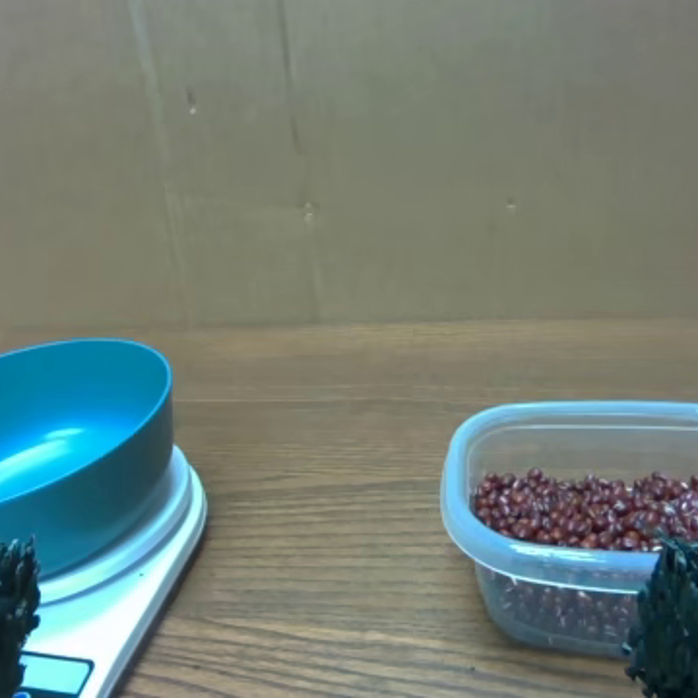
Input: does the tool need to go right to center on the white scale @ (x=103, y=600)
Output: Nope.
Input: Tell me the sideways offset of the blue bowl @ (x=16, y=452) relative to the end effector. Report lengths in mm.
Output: Left: 210 mm.
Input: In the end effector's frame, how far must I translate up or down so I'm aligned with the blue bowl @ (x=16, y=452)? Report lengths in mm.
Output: Down: 154 mm.
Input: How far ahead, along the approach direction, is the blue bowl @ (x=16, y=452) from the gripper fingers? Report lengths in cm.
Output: 26 cm.
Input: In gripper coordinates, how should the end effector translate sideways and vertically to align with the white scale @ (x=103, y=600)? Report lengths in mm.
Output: Left: 121 mm, then down: 173 mm.
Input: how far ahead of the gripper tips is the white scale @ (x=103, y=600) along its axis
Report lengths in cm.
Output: 16 cm.
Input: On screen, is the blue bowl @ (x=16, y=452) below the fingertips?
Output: Nope.
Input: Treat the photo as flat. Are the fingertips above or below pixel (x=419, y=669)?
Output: Above.
